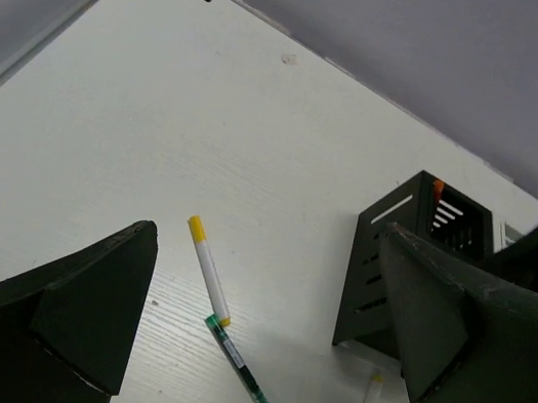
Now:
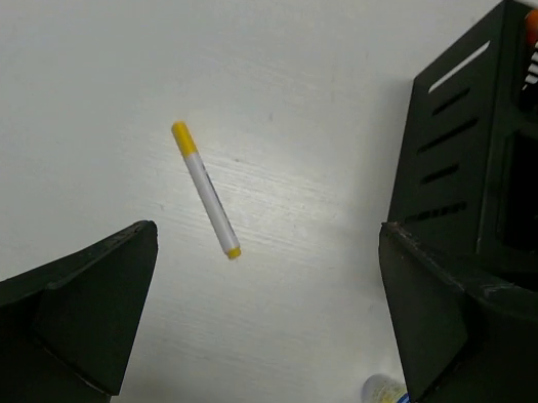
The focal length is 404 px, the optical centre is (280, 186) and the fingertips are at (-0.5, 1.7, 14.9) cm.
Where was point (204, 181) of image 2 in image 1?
[209, 261]
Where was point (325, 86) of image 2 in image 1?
[299, 209]
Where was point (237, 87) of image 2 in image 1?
[238, 199]
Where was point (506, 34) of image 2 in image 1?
[422, 192]
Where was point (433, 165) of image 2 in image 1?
[375, 271]
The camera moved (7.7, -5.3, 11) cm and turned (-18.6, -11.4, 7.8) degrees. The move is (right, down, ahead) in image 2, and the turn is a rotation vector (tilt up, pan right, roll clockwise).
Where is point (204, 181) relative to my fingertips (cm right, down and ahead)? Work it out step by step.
Match in image 1: (209, 261)
Lens distortion: small
Corrected for the turn = (209, 261) rotated by (18.6, 11.4, -7.8) degrees = (292, 132)
Shift in x = 292 − 204 = 88 px
Pixels from centre = 292 − 280 = 12 px
Depth = (focal length × move right − pixels from centre × move ahead) / shift = (404 × 7.7 − 12 × 11) / 88 = (3110.8 − 132) / 88 = 2978.8 / 88 = 33.9 cm
Right of the camera = (x − centre x) × depth / focal length = (204 − 280) × 33.9 / 404 = -6.4 cm
Down from the camera = (y − centre y) × depth / focal length = (181 − 186) × 33.9 / 404 = -0.4 cm
Offset = (right, down, depth) − fingertips = (-6.4, -0.4, 33.9) − (-0.5, 1.7, 14.9) = (-5.9, -2.1, 19.0) cm
Between the fingers? no
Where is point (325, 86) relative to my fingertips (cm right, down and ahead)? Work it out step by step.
Match in image 1: (299, 209)
Lens distortion: small
Corrected for the turn = (299, 209) rotated by (18.6, 11.4, -7.8) degrees = (378, 65)
Shift in x = 378 − 325 = 53 px
Pixels from centre = 378 − 280 = 98 px
Depth = (focal length × move right − pixels from centre × move ahead) / shift = (404 × 7.7 − 98 × 11) / 53 = (3110.8 − 1078) / 53 = 2032.8 / 53 = 38.4 cm
Right of the camera = (x − centre x) × depth / focal length = (325 − 280) × 38.4 / 404 = 4.3 cm
Down from the camera = (y − centre y) × depth / focal length = (86 − 186) × 38.4 / 404 = -9.5 cm
Offset = (right, down, depth) − fingertips = (4.3, -9.5, 38.4) − (-0.5, 1.7, 14.9) = (4.8, -11.2, 23.5) cm
Between the fingers? no
